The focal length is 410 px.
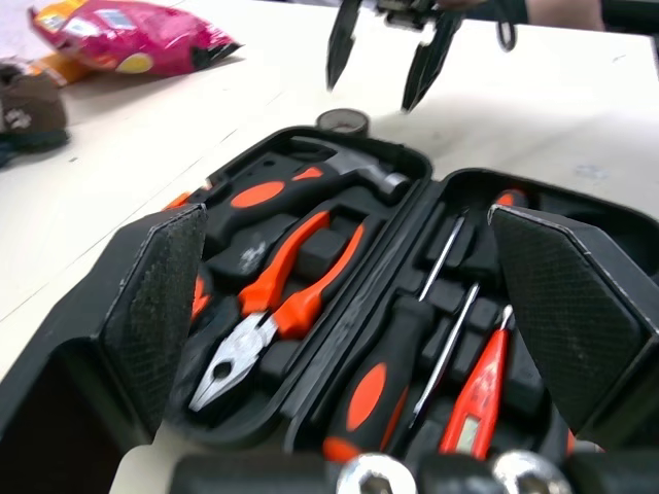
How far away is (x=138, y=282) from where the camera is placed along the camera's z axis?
0.063 meters

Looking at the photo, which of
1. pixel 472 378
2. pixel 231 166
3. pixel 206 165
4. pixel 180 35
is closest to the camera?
pixel 472 378

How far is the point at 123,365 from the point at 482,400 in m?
0.160

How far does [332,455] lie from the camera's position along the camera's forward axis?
0.163 metres

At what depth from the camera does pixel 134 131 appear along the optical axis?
416 mm

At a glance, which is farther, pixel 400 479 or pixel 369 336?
pixel 369 336

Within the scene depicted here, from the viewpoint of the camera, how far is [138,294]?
6.2 cm

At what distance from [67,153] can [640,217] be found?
47.3 centimetres

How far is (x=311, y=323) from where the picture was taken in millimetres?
209

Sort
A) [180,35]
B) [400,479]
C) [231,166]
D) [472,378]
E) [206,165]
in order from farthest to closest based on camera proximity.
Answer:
[180,35] → [206,165] → [231,166] → [472,378] → [400,479]

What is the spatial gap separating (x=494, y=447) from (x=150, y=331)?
164mm

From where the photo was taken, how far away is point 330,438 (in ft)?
0.553

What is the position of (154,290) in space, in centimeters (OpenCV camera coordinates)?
(-2.9, 0.7, 6.7)

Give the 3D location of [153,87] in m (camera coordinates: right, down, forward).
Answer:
(-0.215, -0.193, 0.493)

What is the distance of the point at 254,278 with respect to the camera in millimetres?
236

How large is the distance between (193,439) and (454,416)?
0.370 ft

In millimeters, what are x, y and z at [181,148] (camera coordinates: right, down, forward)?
(-142, -93, 388)

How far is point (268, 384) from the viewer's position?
0.191 metres

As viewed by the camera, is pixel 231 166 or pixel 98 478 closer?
pixel 98 478

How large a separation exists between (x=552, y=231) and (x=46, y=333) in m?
0.084

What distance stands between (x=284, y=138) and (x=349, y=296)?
172 mm

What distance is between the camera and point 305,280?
24.1cm

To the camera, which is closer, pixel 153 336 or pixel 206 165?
pixel 153 336
